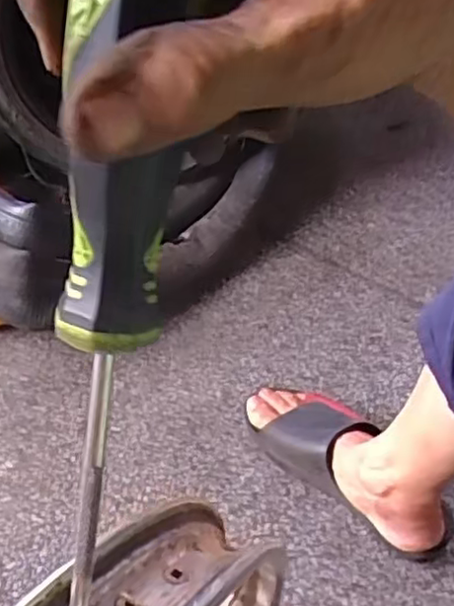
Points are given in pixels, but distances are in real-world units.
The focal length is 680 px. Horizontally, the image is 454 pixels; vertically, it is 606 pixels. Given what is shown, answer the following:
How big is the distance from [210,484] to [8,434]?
9.01 inches

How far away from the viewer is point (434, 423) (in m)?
0.509

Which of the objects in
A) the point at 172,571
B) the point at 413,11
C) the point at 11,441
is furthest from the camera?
the point at 11,441

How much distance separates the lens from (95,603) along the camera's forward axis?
249mm

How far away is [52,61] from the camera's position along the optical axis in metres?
0.168

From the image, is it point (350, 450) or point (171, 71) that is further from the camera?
point (350, 450)

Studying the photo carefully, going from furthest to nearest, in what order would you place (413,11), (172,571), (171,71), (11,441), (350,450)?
(11,441)
(350,450)
(172,571)
(413,11)
(171,71)

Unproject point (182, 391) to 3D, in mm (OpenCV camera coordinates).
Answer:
(-52, 103, 786)

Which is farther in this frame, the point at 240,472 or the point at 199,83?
the point at 240,472

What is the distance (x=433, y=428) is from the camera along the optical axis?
51.4 cm

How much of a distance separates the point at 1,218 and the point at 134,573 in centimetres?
61.6

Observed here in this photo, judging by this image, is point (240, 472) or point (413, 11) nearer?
point (413, 11)

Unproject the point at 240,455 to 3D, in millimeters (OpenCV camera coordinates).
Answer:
(14, 167, 744)

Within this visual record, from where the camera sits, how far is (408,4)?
0.164 meters

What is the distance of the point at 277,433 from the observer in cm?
72.0

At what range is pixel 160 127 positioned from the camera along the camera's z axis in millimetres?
146

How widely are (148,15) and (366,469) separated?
0.515m

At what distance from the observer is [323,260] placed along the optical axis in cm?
94.0

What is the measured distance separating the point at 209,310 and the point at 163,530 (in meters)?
0.562

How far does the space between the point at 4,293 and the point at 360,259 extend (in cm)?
47.8

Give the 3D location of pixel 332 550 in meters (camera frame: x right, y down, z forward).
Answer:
(0.106, 0.250, 0.691)

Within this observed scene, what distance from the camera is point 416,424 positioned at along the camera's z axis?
0.533m

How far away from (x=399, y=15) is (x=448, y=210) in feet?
2.979
